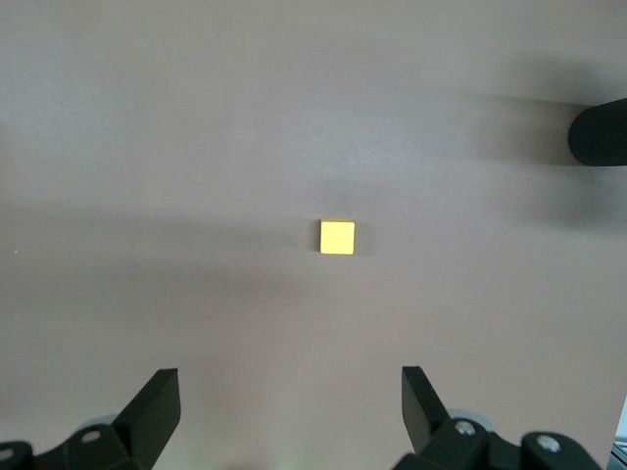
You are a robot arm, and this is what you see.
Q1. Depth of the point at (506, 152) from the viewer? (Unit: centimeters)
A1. 60.8

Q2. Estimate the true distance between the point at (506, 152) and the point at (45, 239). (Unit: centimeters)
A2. 76.2

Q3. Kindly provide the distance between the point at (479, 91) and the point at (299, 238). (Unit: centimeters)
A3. 36.8

